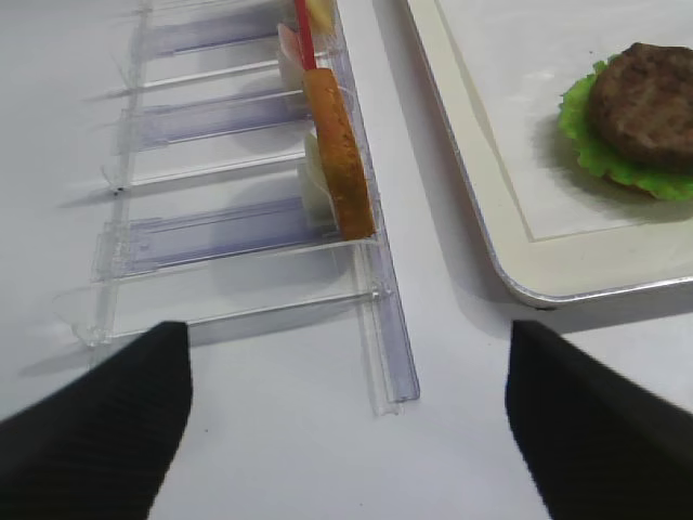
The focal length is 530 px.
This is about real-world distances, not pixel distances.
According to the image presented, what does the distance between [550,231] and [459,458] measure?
0.14 metres

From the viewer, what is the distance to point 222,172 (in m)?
0.38

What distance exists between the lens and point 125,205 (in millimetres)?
372

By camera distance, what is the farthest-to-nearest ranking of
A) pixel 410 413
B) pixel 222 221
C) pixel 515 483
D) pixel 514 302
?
pixel 222 221
pixel 514 302
pixel 410 413
pixel 515 483

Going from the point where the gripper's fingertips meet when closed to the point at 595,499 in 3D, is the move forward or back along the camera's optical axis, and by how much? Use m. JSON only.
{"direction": "back", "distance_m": 0.037}

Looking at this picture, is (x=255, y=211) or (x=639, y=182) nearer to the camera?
(x=639, y=182)

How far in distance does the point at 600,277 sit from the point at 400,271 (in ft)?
0.37

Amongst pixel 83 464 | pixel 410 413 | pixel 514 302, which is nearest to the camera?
pixel 83 464

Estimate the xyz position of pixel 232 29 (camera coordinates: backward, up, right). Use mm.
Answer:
(-475, 183, -103)

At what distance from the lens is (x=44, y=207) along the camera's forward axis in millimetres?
379

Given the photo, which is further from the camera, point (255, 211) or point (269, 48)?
point (269, 48)

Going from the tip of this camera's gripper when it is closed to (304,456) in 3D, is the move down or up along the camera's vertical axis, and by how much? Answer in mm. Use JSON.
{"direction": "down", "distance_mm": 82}

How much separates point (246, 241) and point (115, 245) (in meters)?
0.09

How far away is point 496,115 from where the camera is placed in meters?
0.38

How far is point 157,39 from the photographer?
0.48 meters

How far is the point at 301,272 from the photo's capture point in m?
0.33

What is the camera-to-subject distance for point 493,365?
281 millimetres

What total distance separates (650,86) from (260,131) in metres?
0.26

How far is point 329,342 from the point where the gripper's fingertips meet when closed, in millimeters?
181

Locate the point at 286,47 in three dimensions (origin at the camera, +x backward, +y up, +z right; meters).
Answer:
(-0.366, 0.129, -0.042)

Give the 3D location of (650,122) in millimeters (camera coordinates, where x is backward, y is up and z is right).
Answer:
(-308, 65, 174)

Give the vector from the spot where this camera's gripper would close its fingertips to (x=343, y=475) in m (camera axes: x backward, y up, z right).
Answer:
(-0.138, -0.088, -0.003)

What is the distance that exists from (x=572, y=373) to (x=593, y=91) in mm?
286

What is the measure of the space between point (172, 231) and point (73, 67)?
0.725ft

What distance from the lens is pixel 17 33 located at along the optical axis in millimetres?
510

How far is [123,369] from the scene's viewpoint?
0.09 metres
